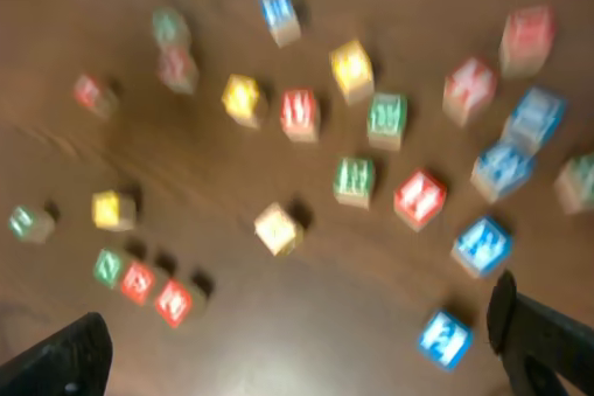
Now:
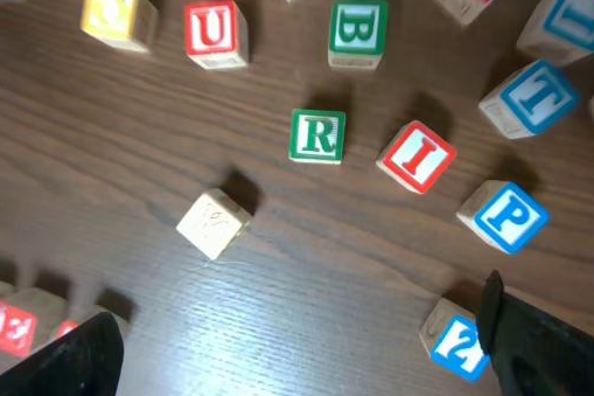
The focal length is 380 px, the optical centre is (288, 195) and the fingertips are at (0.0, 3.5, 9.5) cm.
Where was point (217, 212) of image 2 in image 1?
[282, 219]
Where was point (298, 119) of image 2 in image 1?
[342, 161]
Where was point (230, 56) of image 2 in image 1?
[307, 133]
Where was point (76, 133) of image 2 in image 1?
[203, 169]
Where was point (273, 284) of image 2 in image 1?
[314, 282]
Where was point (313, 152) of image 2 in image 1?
[348, 189]
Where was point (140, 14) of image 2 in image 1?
[258, 106]
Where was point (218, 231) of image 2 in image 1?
[283, 233]
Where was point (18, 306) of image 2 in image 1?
[145, 269]
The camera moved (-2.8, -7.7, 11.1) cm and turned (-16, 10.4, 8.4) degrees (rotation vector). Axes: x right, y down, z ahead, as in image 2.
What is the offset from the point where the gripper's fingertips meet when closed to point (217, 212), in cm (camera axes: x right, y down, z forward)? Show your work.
Same point in image 1: (282, 219)
Lens distortion: small
Corrected for the turn = (282, 219) rotated by (16, -10.4, -8.4) degrees = (207, 117)
Disparity in y = 117 - 212 = -95 px
Pixels from centre = 117 - 195 = -78 px
Depth = (focal length * move down - pixels from centre * move ahead) / disparity = (380 * (-7.7) - (-78) * 11.1) / (-95) = (-2926 - (-865.8)) / (-95) = -2060.2 / (-95) = 21.7 cm
Right of the camera = (x - centre x) * depth / focal length = (217 - 288) * 21.7 / 380 = -4.1 cm
Down from the camera = (y - centre y) * depth / focal length = (212 - 195) * 21.7 / 380 = 1.0 cm
From the fingertips = (right, down, depth) - fingertips = (-4.1, 1.0, 21.7) - (0.0, 3.5, 9.5) = (-4.1, -2.5, 12.2) cm
Between the fingers? no
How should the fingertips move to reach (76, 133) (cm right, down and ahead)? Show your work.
Same point in image 1: (203, 169)
Lens distortion: small
Corrected for the turn = (203, 169) rotated by (16, -10.4, -8.4) degrees = (107, 72)
Disparity in y = 72 - 133 = -61 px
Pixels from centre = 72 - 195 = -123 px
Depth = (focal length * move down - pixels from centre * move ahead) / disparity = (380 * (-7.7) - (-123) * 11.1) / (-61) = (-2926 - (-1365.3)) / (-61) = -1560.7 / (-61) = 25.6 cm
Right of the camera = (x - centre x) * depth / focal length = (76 - 288) * 25.6 / 380 = -14.3 cm
Down from the camera = (y - centre y) * depth / focal length = (133 - 195) * 25.6 / 380 = -4.2 cm
From the fingertips = (right, down, depth) - fingertips = (-14.3, -4.2, 25.6) - (0.0, 3.5, 9.5) = (-14.3, -7.7, 16.1) cm
Between the fingers? no
